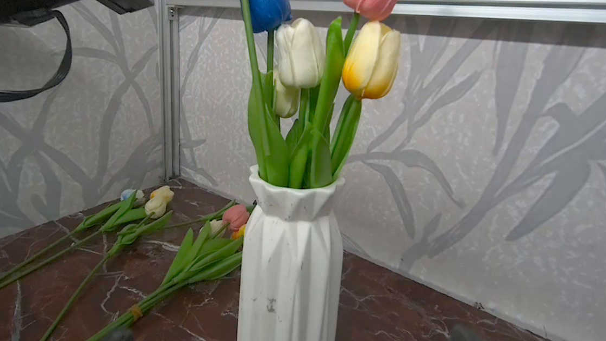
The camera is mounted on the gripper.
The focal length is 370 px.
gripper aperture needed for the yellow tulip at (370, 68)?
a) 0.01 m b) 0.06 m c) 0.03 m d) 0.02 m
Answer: c
